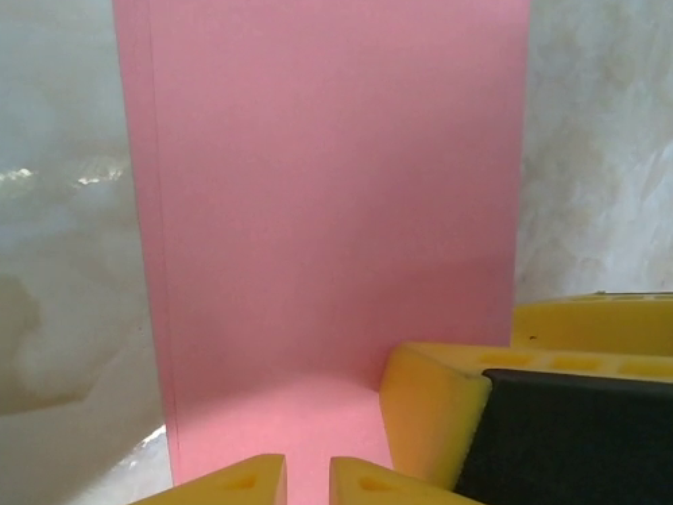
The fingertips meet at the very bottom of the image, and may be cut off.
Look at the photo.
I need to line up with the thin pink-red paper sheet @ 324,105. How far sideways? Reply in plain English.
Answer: Looks like 0.3 cm to the right.
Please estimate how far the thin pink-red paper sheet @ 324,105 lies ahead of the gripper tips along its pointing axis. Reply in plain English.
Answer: Estimated 4.7 cm.
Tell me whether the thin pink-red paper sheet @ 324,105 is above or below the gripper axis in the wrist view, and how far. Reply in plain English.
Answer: Move 5.7 cm up.
